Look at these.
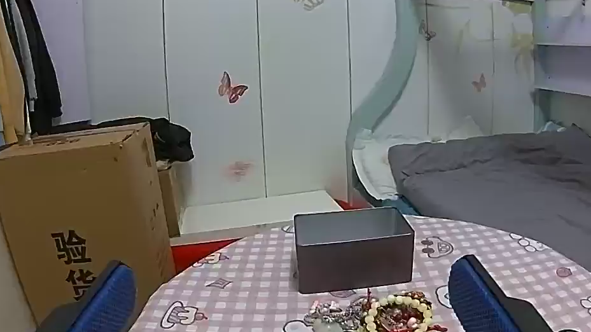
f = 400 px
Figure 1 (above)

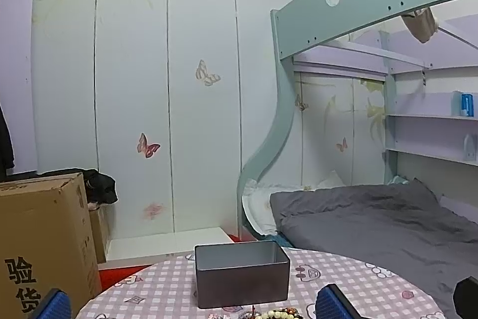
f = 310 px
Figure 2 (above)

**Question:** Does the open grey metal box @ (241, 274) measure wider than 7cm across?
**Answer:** yes

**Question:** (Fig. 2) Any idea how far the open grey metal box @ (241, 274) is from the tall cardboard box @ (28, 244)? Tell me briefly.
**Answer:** Approximately 77.1cm.

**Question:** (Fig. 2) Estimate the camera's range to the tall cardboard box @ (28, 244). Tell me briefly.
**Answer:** About 90.1cm.

